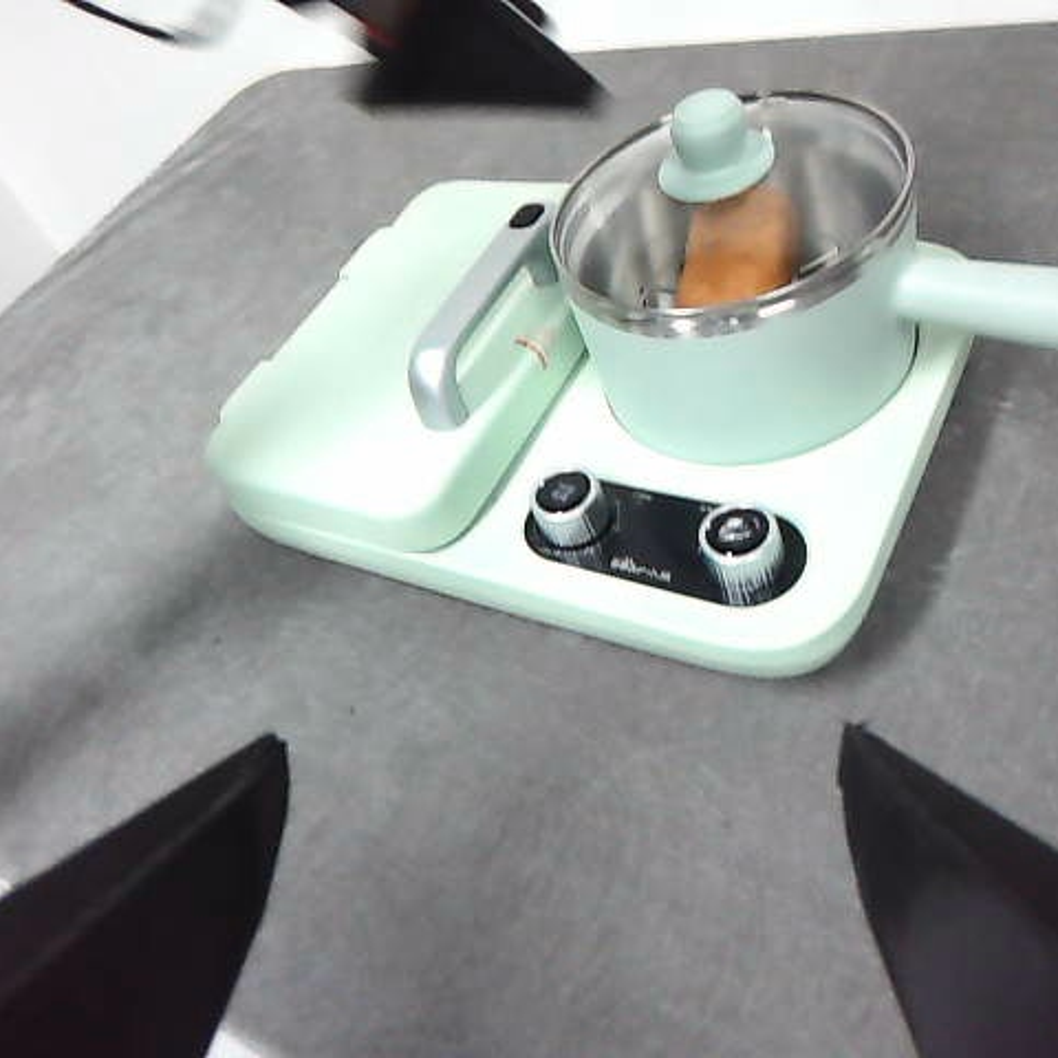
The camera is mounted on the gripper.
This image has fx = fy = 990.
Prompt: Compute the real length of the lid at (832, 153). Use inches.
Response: 6.1 in

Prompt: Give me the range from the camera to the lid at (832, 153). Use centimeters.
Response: 44.1 cm

